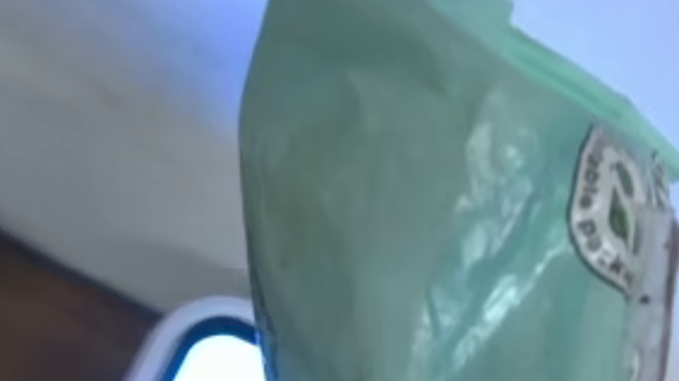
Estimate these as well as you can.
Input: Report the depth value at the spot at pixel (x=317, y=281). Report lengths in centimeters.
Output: ~7.1 centimetres
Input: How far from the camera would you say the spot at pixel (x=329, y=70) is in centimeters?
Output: ~7.7 centimetres
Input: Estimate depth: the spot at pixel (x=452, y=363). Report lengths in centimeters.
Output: ~6.6 centimetres
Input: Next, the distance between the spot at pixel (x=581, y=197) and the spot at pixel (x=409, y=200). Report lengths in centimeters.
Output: ~1.7 centimetres
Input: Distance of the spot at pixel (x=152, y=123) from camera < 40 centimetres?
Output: yes
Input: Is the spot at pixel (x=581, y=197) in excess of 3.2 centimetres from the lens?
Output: yes
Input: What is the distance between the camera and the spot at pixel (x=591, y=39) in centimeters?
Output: ~19.2 centimetres
